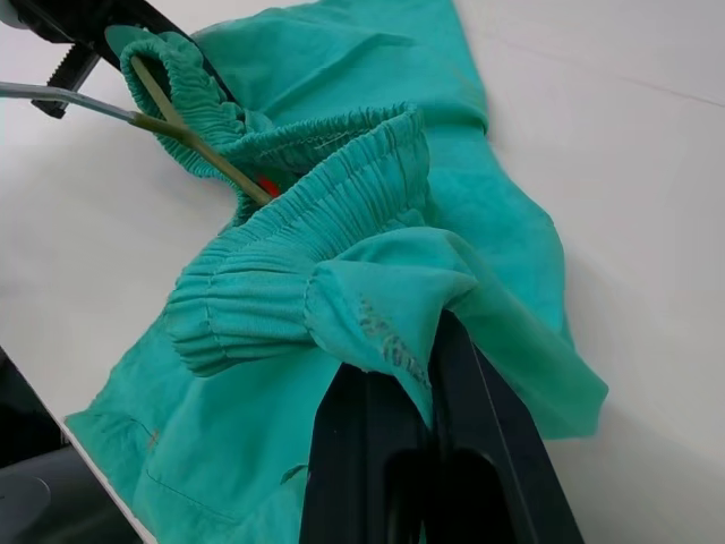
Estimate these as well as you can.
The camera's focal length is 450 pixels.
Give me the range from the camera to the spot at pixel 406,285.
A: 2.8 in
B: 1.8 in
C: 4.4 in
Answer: A: 2.8 in
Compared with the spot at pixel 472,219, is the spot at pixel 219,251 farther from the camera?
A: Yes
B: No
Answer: B: No
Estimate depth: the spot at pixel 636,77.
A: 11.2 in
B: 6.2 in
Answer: A: 11.2 in
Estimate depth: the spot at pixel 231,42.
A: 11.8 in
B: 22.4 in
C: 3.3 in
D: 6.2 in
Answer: A: 11.8 in
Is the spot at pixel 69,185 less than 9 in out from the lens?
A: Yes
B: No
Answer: B: No
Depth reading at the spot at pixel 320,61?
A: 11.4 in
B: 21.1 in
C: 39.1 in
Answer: A: 11.4 in
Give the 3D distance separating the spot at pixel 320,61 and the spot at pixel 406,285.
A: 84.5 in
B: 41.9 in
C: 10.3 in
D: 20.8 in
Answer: C: 10.3 in
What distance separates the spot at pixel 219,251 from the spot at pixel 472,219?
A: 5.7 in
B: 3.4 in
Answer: A: 5.7 in
